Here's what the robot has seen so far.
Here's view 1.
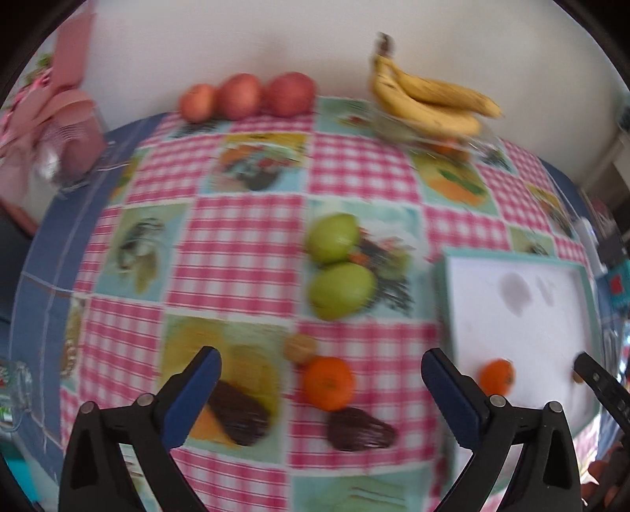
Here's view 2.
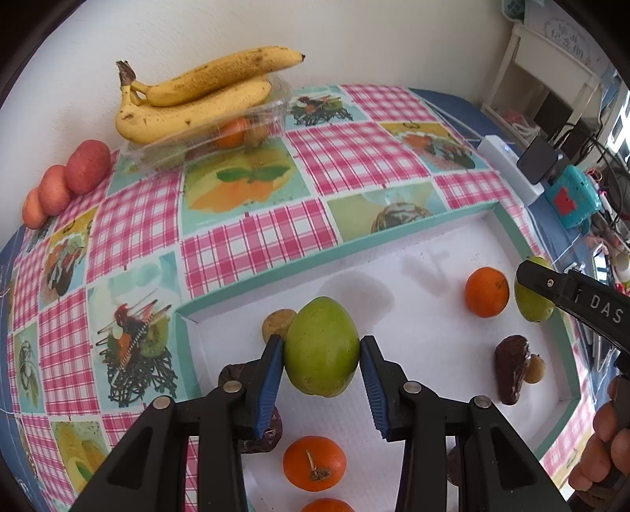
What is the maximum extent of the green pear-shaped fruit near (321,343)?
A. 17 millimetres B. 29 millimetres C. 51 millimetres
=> C.
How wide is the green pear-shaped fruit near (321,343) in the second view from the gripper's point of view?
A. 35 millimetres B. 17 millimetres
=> A.
